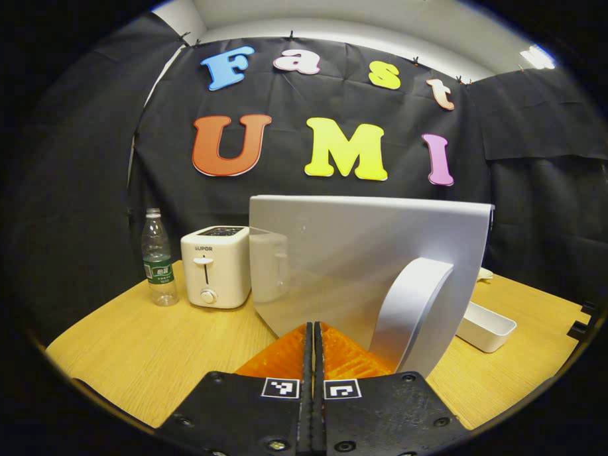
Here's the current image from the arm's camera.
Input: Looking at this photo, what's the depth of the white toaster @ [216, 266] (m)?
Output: 0.347
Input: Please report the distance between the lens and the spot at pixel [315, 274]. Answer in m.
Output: 0.187
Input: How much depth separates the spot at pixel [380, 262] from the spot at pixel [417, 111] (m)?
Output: 0.670
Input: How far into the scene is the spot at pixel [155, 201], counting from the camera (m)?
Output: 0.709
